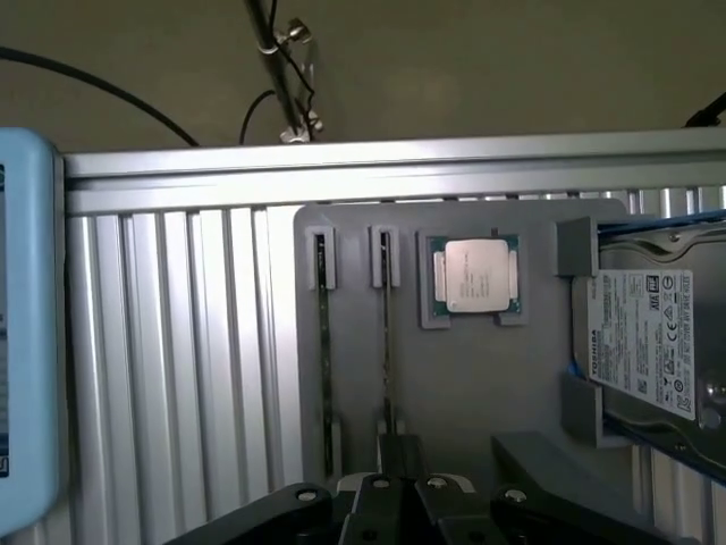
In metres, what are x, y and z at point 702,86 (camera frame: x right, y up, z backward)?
(0.907, 0.508, -1.176)

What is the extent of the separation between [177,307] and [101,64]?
3.708 feet

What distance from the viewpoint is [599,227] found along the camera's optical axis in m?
0.242

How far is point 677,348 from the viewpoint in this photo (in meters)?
0.187

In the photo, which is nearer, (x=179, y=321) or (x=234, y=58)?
(x=179, y=321)

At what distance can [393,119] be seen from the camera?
1125 millimetres

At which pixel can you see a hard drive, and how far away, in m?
[652,329], 0.201 m

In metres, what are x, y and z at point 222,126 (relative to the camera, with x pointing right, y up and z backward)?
(-0.347, 0.376, -1.107)

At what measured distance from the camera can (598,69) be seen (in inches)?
45.78

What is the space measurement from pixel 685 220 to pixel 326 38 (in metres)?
1.122

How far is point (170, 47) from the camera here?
110.9cm

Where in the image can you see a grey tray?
[477, 387]

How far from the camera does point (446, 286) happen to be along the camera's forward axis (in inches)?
10.23

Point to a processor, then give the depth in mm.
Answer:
[477, 276], 260 mm

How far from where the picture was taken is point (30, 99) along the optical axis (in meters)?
1.090

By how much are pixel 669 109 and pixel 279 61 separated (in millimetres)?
1159

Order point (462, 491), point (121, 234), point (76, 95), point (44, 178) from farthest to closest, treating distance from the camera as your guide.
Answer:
point (76, 95) → point (121, 234) → point (44, 178) → point (462, 491)

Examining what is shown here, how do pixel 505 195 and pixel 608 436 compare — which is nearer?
pixel 608 436

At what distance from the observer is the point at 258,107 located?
109.8cm

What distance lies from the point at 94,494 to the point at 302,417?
0.443 ft
